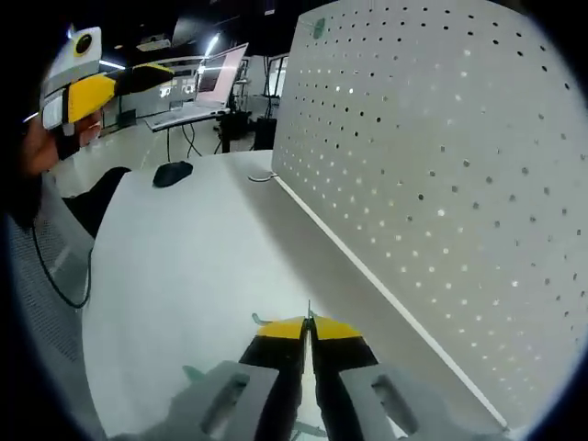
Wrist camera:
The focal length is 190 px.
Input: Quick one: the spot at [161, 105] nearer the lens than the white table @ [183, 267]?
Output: no
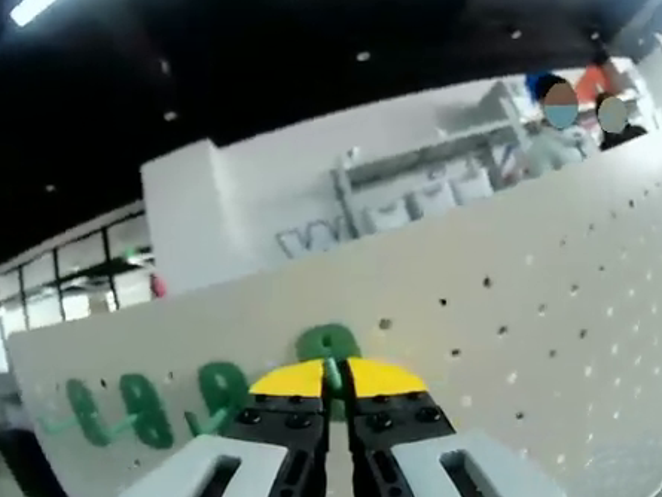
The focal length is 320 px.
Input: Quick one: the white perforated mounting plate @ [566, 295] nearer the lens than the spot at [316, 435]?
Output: no
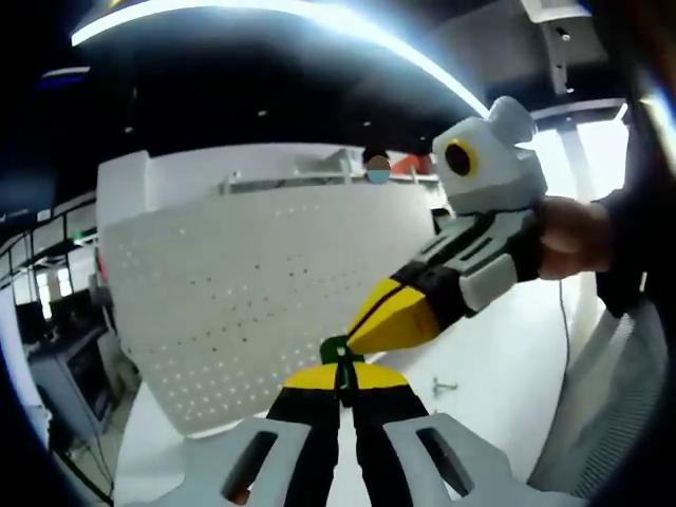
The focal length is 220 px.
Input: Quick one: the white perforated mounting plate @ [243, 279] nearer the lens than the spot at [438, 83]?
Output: yes
